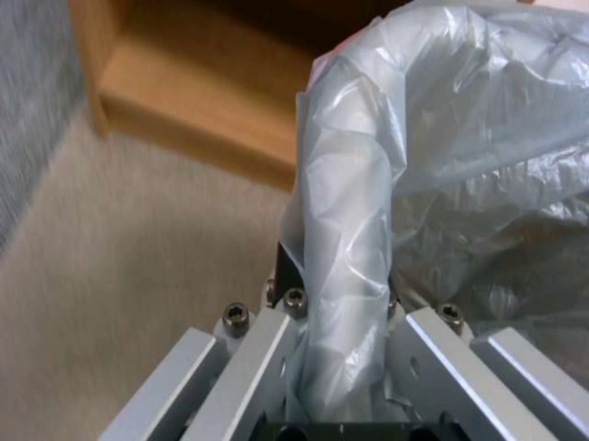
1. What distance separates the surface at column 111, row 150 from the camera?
About 39.4 cm.
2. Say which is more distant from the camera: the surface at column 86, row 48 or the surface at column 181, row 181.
The surface at column 181, row 181.
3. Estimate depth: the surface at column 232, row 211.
About 42.8 cm.
